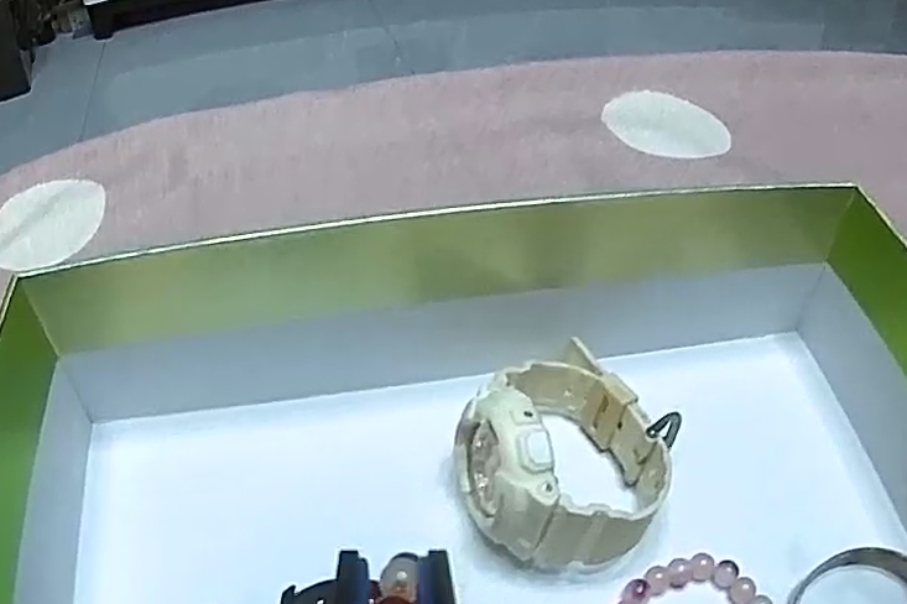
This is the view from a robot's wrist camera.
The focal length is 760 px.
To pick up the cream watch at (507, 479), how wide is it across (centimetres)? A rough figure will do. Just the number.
6

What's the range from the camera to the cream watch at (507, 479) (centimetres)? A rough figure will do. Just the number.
19

